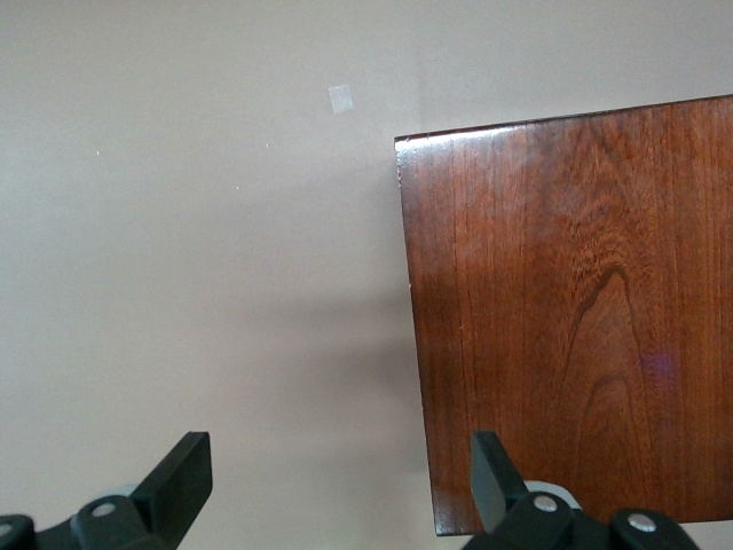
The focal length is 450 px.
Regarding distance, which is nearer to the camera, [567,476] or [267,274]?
[567,476]

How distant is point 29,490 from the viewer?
66.6 centimetres

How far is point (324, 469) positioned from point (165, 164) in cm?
46.0

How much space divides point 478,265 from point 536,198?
0.214ft

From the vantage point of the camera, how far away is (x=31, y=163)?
22.33 inches

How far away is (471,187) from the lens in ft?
1.091

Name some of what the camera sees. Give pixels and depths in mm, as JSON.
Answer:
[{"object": "brown table cover", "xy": [573, 321], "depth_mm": 347}]

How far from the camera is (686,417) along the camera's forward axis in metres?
0.356

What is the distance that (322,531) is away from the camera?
0.643 metres

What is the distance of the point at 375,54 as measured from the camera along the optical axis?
0.514m

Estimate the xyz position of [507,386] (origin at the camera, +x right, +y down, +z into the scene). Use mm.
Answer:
(112, 87, 361)

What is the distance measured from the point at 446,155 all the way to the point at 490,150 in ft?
0.108

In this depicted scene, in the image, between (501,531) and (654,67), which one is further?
(654,67)

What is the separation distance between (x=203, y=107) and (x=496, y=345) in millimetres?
443

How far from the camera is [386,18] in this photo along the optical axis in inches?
19.93

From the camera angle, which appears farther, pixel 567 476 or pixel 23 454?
pixel 23 454

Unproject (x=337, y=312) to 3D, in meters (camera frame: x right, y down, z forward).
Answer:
(-0.043, 0.042, 0.578)

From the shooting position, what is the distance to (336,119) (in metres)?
0.532
